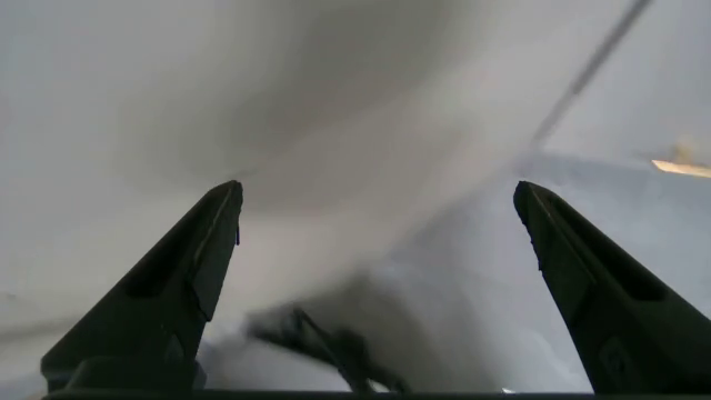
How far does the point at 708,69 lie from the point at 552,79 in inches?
4.20

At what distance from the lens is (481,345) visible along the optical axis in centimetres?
65.8

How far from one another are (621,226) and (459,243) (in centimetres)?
27.1

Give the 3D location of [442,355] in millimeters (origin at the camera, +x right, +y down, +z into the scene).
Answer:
(168, 294, 679)

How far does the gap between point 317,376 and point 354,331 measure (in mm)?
256

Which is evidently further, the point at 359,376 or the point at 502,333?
the point at 502,333

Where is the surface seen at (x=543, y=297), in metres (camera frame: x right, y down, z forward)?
(0.339, 0.176, 0.642)

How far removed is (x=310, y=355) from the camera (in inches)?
19.79

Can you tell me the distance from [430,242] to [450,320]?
0.15 metres

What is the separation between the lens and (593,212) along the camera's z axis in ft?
2.08

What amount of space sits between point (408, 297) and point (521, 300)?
0.20m

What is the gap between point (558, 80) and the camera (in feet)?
1.13

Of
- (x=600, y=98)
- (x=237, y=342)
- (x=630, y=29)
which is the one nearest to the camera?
(x=630, y=29)

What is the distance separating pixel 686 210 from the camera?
59.3 cm

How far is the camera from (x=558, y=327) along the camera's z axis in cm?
63.3

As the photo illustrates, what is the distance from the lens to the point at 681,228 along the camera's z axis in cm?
59.2

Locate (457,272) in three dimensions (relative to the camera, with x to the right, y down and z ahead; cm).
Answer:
(19.6, 14.1, 68.5)

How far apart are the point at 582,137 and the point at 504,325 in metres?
0.36

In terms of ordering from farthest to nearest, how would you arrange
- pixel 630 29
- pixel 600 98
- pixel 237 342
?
pixel 237 342 > pixel 600 98 > pixel 630 29

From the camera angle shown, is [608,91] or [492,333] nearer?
[608,91]

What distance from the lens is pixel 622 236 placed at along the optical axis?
0.62 m

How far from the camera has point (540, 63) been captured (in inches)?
12.59
